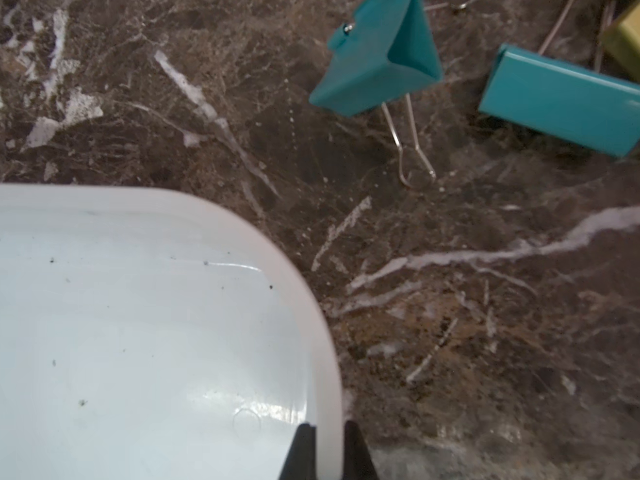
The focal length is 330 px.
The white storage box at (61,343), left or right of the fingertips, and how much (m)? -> Left by 0.121 metres.
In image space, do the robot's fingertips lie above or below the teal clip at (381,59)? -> Below.
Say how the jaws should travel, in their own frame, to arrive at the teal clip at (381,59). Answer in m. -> Right by 0.015 metres, then up by 0.093 metres, then forward by 0.040 metres.
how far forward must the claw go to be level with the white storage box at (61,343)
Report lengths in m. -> About 0.054 metres.
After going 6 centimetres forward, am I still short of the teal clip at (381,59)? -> No.
